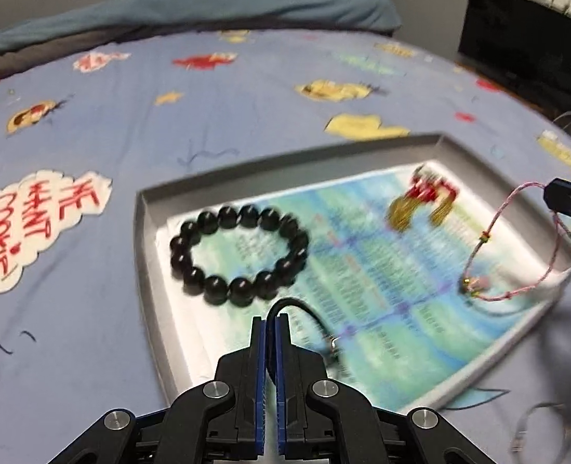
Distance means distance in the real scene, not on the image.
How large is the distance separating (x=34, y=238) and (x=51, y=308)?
77 millimetres

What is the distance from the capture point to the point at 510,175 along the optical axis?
32.0cm

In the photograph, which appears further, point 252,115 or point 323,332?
point 252,115

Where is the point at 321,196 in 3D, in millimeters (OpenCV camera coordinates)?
(29, -29, 255)

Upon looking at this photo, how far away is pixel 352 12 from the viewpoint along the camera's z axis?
3.031 ft

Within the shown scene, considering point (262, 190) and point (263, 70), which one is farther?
point (263, 70)

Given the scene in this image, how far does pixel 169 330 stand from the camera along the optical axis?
153 millimetres

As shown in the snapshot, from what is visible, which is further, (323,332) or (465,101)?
(465,101)

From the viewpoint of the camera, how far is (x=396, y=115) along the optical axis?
40.6 cm

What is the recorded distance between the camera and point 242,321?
0.170m

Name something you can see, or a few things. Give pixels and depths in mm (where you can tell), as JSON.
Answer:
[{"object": "printed paper", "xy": [375, 279], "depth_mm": 198}, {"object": "cartoon-print bedsheet", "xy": [90, 123], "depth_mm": 345}, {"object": "pink cord bracelet", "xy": [510, 243]}, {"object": "tray", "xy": [151, 237], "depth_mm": 197}]

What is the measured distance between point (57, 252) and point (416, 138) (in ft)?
1.075

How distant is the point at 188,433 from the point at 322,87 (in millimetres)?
491

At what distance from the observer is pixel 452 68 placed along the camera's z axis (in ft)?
2.426

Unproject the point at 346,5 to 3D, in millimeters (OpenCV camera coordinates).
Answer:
(222, -803, 912)

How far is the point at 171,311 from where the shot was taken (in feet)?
0.557

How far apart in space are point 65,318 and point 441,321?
232 mm

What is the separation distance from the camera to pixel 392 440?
62mm
